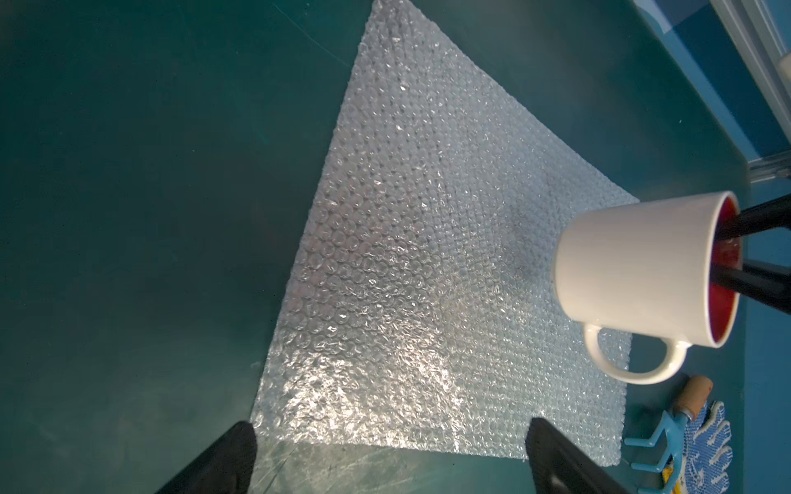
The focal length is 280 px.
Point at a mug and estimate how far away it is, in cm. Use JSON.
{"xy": [633, 274], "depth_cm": 15.5}
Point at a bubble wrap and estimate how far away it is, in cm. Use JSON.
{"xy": [428, 256], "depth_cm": 21.1}
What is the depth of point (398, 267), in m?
0.20
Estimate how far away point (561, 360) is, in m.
0.27
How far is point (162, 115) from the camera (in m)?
0.15
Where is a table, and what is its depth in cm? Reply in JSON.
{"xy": [128, 214], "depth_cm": 14.0}
